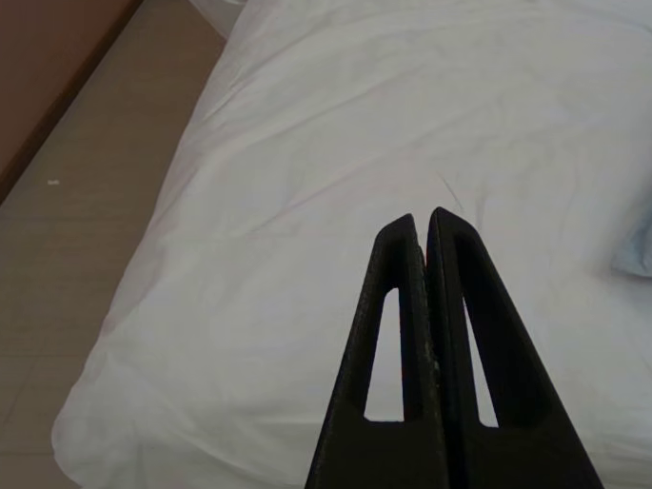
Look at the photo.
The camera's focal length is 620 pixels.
Looking at point (108,189) and point (596,355), what sits nearer the lens is point (596,355).
Looking at point (542,54) and point (284,383), what sits nearer the lens is point (284,383).
Looking at point (10,214) and point (108,381), what sits nearer the lens is point (108,381).
The distance separating point (108,381) and point (108,189) is roughly 44.9 in.
Point (294,356) sits 16.2 in from the camera.
Measured point to point, point (542,54) and point (294,356) are 19.2 in apart.
